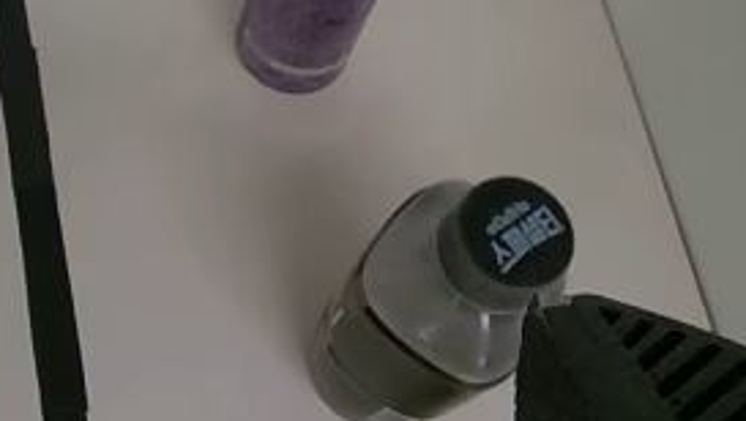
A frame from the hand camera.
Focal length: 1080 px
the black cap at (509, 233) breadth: 4.1 centimetres
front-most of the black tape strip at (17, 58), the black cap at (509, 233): the black cap
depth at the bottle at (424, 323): 35.9 centimetres
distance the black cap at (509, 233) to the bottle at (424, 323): 4.5 centimetres
